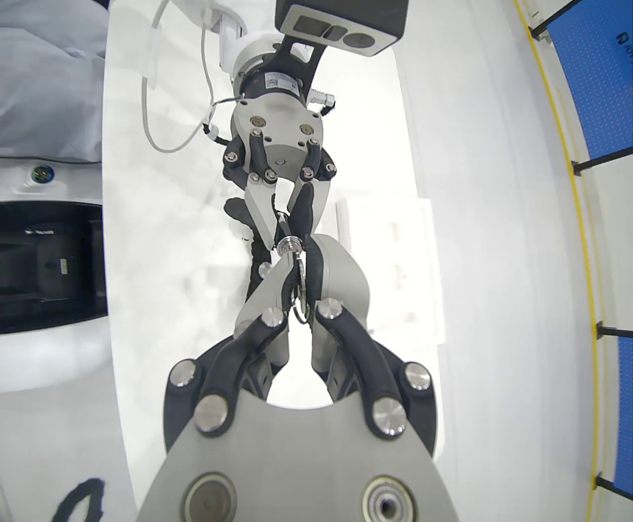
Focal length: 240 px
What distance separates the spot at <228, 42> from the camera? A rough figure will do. 22 cm.
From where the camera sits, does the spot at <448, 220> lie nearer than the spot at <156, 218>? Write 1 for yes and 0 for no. 0
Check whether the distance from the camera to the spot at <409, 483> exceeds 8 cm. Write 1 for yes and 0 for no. 0
